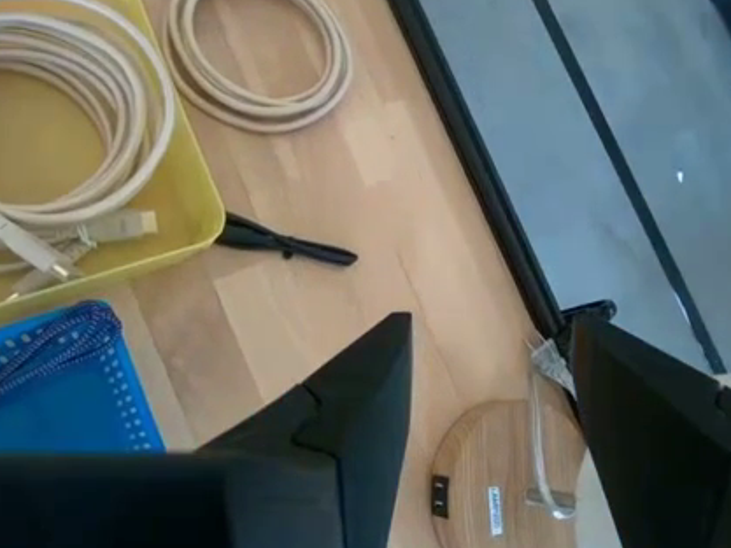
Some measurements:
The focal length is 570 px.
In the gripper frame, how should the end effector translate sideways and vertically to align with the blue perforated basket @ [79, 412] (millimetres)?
221 millimetres left, 152 millimetres down

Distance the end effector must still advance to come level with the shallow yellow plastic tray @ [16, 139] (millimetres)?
~257 millimetres

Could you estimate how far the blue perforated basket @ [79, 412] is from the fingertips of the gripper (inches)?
~12.6 inches

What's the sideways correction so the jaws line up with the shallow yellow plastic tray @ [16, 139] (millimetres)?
279 millimetres left

